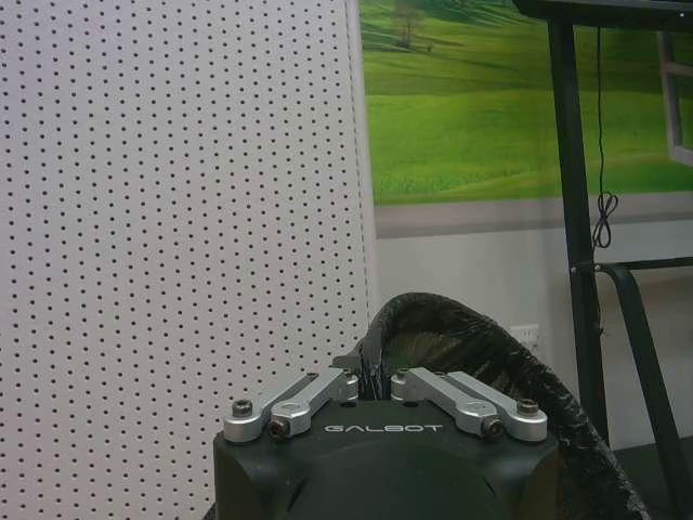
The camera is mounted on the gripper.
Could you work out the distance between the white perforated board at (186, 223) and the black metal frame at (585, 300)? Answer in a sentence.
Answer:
The distance separating the white perforated board at (186, 223) and the black metal frame at (585, 300) is roughly 92.8 centimetres.
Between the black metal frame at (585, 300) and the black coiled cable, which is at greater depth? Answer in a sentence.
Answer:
Between the black metal frame at (585, 300) and the black coiled cable, the more distant from the lens is the black coiled cable.
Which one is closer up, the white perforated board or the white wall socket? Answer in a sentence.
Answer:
Of the white perforated board and the white wall socket, the camera is closer to the white perforated board.
